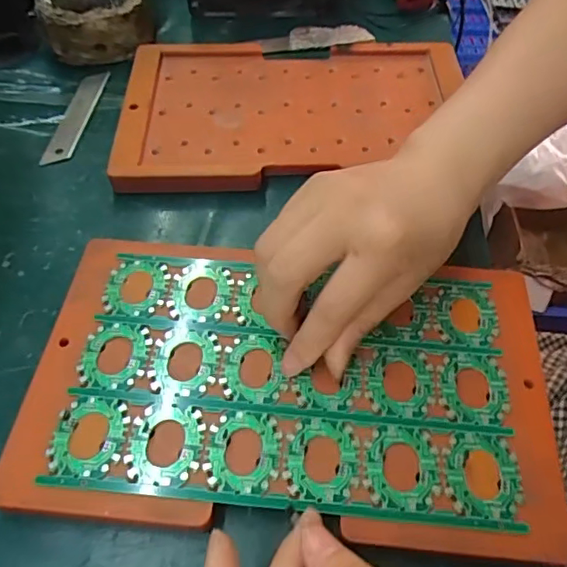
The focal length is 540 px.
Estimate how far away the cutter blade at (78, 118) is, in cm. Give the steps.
Edge pixels: (100, 73), (53, 164)
True size ~ 7.3 cm
Size in the image = sqrt((100 - 53)**2 + (164 - 73)**2) = 102 px
Depth = focal length * true size / size in the image = 540 * 7.3 / 102 = 38.6 cm
